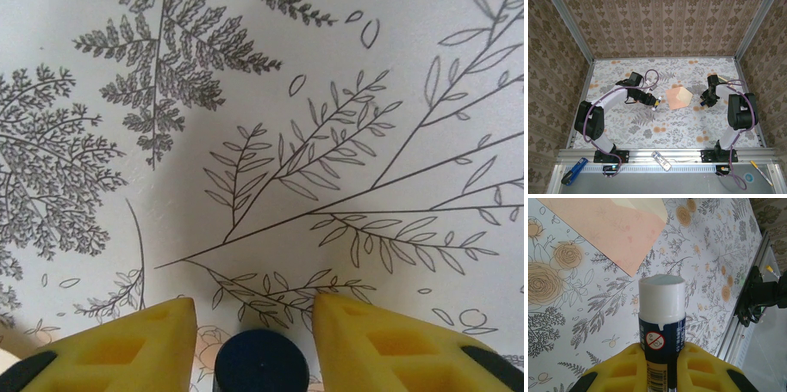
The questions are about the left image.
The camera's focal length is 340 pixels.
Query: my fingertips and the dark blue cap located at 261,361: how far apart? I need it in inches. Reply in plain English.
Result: Straight-line range from the fingertips to the dark blue cap located at 261,361: 0.5 in.
